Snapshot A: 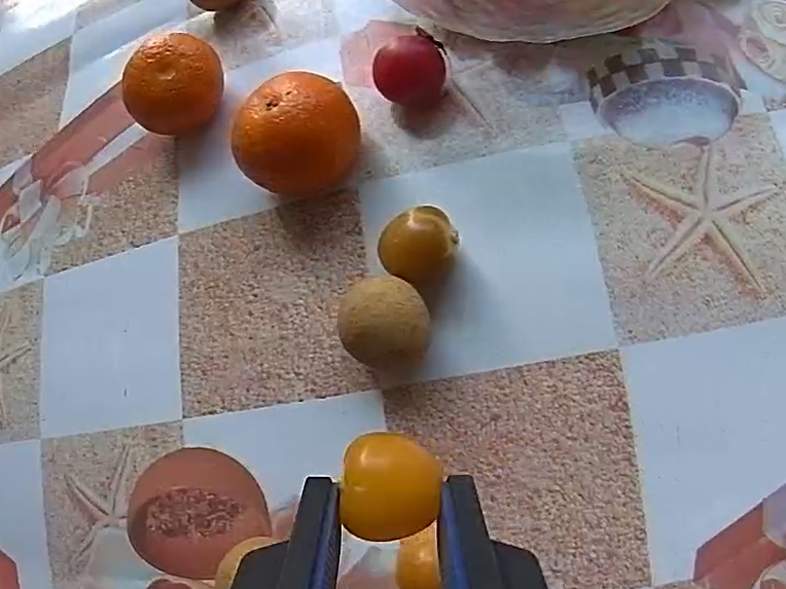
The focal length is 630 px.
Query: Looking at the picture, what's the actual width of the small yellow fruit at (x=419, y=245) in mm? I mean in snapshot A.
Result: 20
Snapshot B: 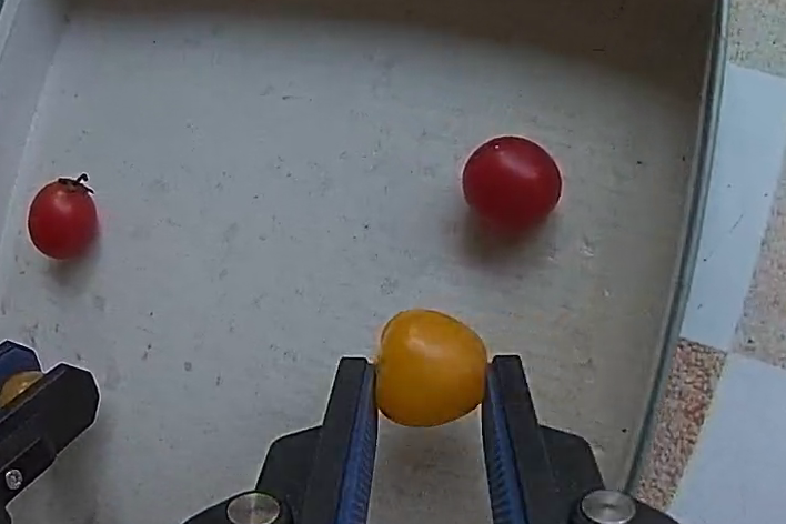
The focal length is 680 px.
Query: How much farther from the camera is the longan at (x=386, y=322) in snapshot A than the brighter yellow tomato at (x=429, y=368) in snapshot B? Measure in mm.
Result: 42
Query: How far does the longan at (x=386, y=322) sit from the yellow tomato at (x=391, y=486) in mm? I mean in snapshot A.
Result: 52
